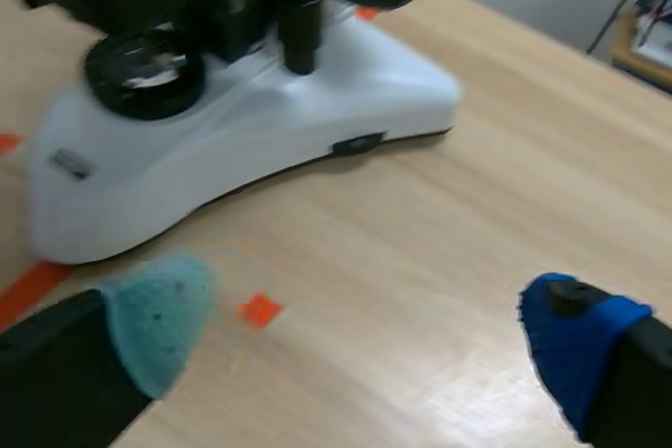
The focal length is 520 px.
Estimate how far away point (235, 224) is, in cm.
34.0
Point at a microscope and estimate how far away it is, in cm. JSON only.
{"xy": [231, 76], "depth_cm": 30.3}
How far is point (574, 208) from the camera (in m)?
0.401
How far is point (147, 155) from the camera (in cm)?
27.7
